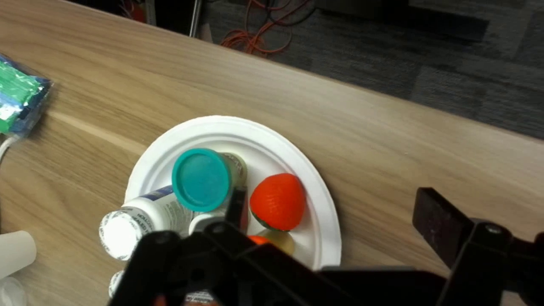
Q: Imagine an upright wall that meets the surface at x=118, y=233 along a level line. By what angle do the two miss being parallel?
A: Around 85°.
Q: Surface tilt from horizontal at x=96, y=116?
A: Around 0°.
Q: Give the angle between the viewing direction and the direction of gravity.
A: Around 19°.
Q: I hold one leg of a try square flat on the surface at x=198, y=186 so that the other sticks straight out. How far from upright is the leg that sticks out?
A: Around 3°.
